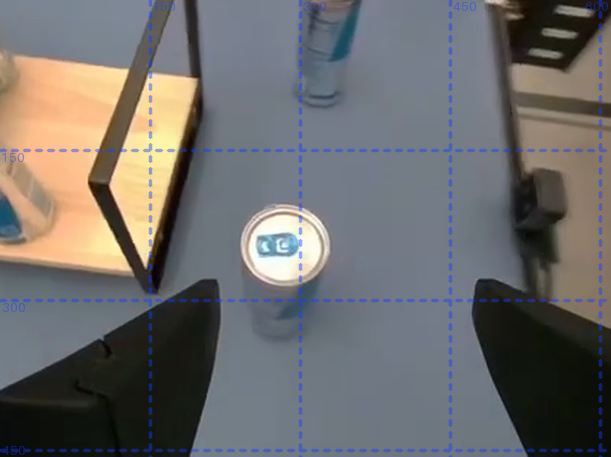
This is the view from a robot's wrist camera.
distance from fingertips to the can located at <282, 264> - 20.8 cm.
